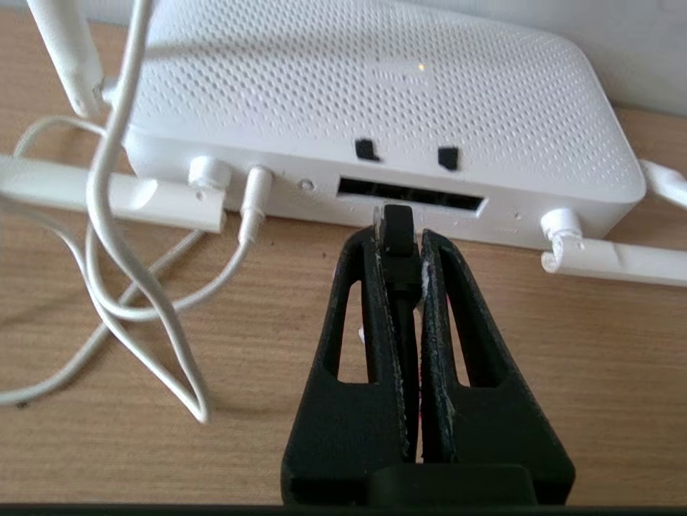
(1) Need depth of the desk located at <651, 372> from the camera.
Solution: 16.4 cm
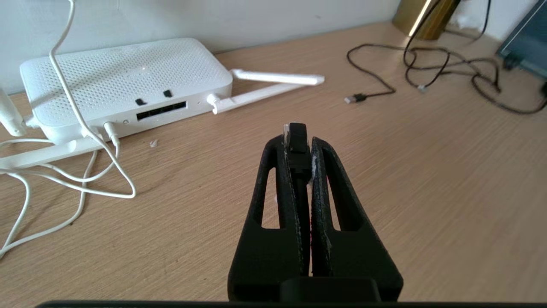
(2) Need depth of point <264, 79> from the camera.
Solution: 36.2 cm
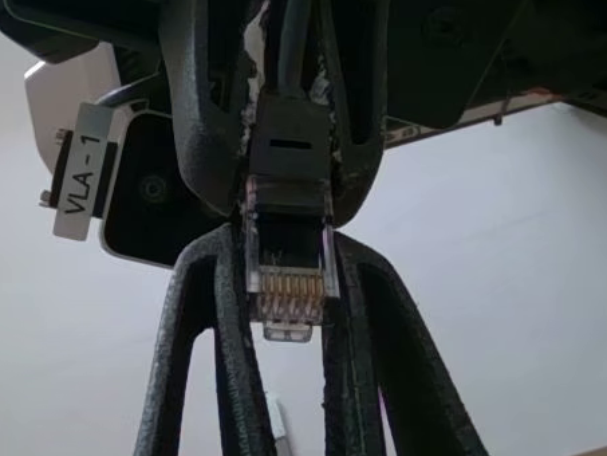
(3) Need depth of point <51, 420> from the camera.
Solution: 171.1 cm
